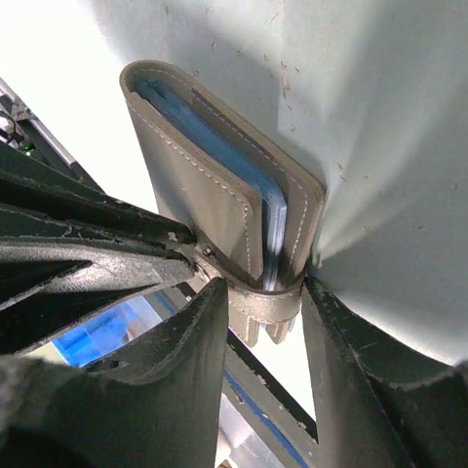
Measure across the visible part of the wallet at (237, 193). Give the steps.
Real span ~ 9.3 cm
Edges: (173, 65), (297, 311)
Span in the image = sqrt((297 - 173)**2 + (311 - 65)**2) = 275 px
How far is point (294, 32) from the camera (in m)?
0.092
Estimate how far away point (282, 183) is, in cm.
11.8
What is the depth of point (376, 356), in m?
0.079
